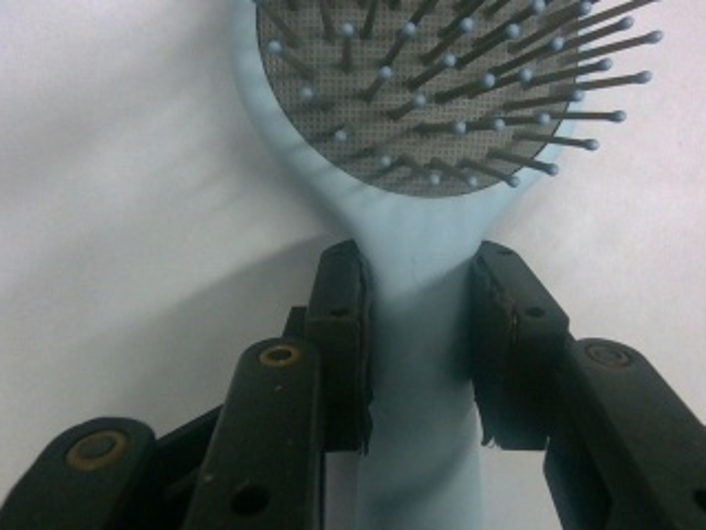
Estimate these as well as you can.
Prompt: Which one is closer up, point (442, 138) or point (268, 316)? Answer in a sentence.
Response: Weighing point (442, 138) against point (268, 316) for camera distance, the nearer is point (442, 138).

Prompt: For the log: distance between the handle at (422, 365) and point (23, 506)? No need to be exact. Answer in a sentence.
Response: As the crow flies, the handle at (422, 365) to point (23, 506) is 60 mm.

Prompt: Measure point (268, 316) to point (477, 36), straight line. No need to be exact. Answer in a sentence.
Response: The actual distance between point (268, 316) and point (477, 36) is close to 70 mm.

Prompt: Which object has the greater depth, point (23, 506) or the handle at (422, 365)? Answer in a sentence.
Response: Comparing point (23, 506) with the handle at (422, 365), the object at greater depth is the handle at (422, 365).

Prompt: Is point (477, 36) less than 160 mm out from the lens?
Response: Yep

